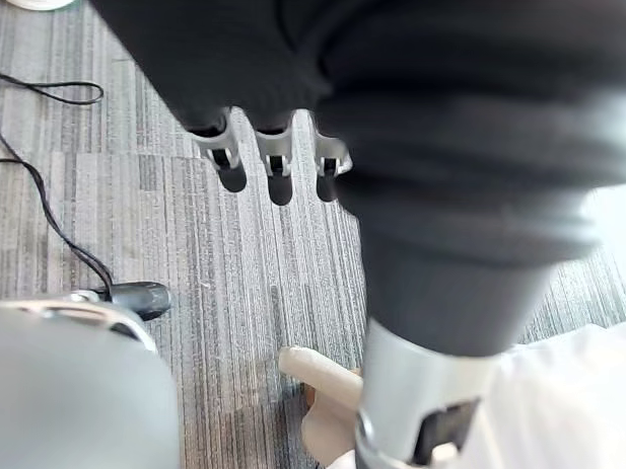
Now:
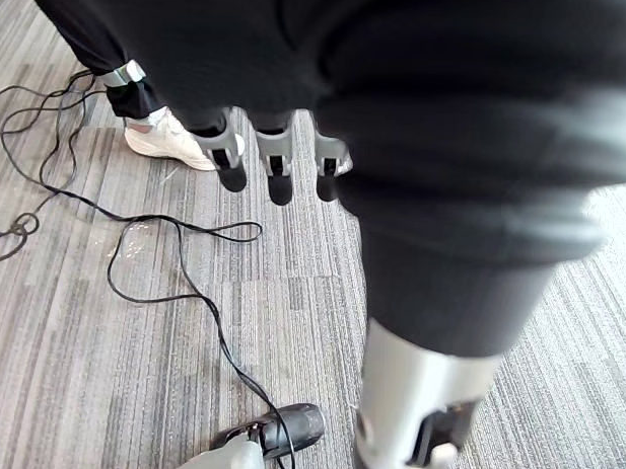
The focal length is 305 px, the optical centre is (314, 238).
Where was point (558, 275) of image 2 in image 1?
hidden
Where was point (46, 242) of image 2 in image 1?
out of view
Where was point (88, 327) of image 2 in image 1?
out of view
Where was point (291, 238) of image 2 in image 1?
[145, 110]
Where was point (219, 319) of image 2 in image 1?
[46, 192]
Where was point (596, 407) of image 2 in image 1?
hidden
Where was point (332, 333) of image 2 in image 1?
[188, 217]
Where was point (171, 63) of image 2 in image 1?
on the gripper
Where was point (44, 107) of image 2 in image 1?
out of view
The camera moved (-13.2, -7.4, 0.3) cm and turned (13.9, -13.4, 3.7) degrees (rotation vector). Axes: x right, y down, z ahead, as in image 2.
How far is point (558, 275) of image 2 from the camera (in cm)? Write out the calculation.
In image 1: hidden, so can't triangulate
Estimated depth ≈ 70.1 cm
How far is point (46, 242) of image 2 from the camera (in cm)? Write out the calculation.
In image 1: out of view, so can't triangulate
Estimated depth ≈ 63.9 cm
